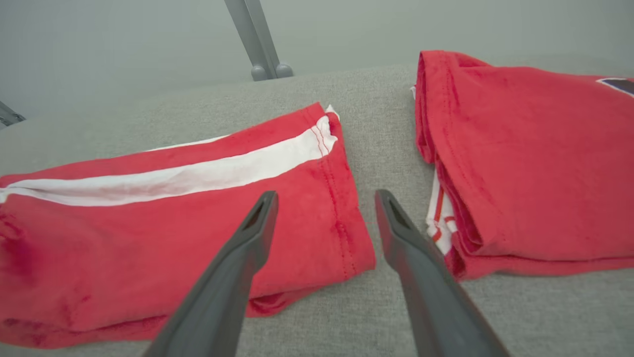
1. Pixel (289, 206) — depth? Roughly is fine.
6 in.
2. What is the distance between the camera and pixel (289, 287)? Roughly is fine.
5 in.
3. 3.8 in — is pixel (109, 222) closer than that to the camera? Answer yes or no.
No.
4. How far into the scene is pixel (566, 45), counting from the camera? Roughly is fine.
19 in.
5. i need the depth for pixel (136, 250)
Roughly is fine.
6 in.
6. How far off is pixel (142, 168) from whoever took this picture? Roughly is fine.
8 in.
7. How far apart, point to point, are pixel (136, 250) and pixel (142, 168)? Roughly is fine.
3 in.
